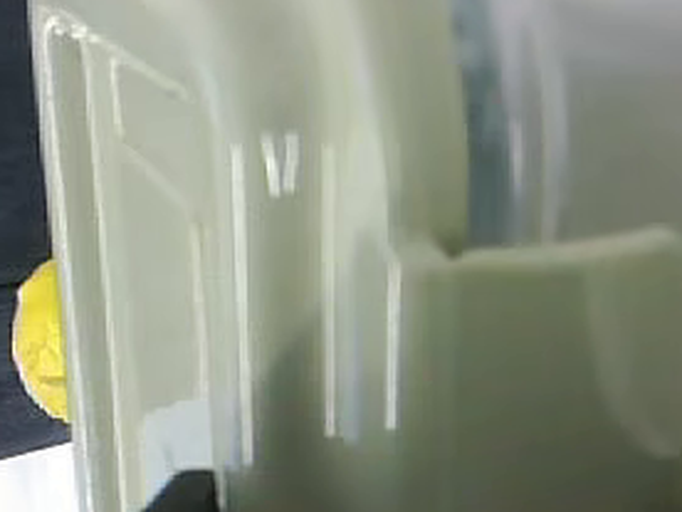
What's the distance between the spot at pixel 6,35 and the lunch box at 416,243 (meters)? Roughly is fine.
0.34 meters
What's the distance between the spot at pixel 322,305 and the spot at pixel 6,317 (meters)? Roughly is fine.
0.29 meters
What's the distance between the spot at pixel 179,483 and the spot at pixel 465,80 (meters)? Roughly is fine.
0.05 meters
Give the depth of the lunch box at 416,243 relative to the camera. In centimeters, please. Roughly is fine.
9 centimeters
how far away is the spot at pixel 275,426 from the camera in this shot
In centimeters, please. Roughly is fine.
10 centimeters
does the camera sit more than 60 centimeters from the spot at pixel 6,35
no
